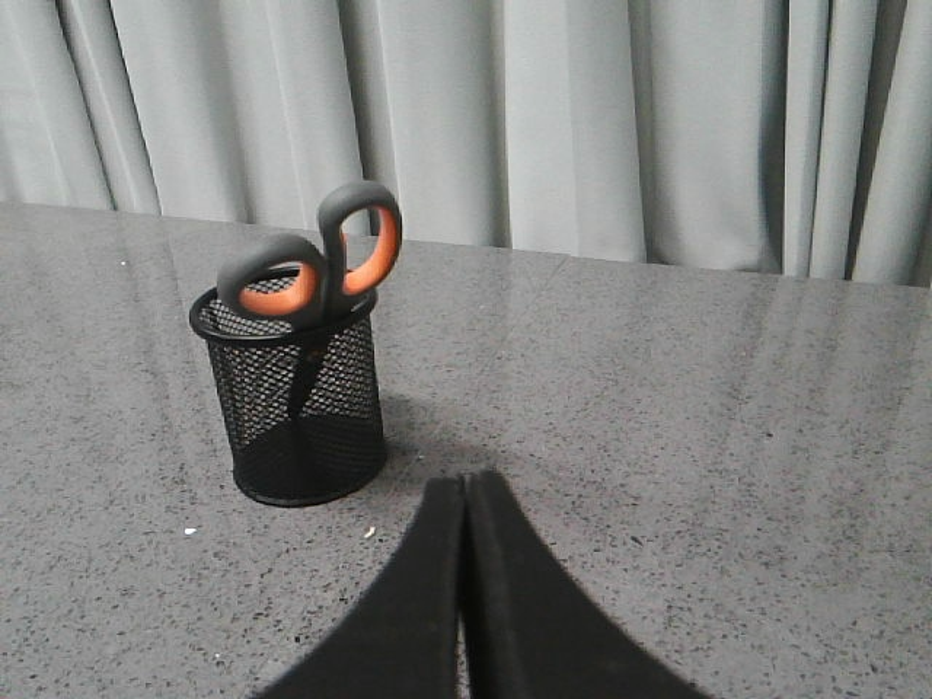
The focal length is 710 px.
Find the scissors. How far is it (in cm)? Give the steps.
Location: (325, 291)
Edge pixels: (246, 317), (400, 213)
Span in pixels = sqrt((400 - 246)^2 + (317 - 213)^2) = 186 px
Actual span ≈ 7.6 cm
Distance from the camera = focal length * actual span / span in pixels = 710 * 7.6 / 186 = 29.0 cm
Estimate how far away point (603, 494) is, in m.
0.36
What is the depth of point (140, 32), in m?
0.74
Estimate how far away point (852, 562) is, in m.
0.31
